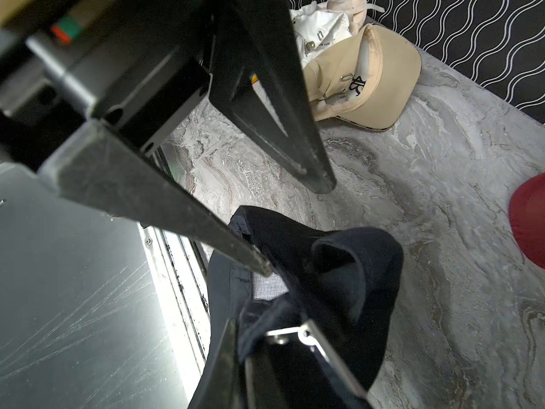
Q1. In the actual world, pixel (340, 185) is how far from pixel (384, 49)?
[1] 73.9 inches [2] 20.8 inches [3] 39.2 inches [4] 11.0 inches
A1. 4

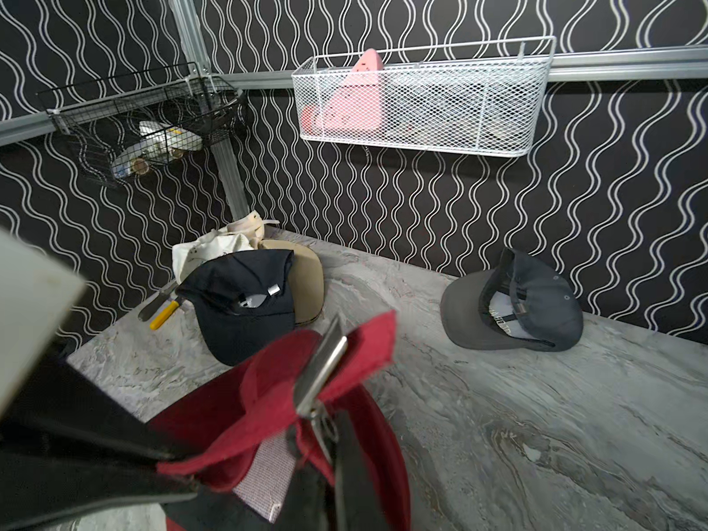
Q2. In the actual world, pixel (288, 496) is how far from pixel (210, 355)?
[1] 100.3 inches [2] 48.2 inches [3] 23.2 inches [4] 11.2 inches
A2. 3

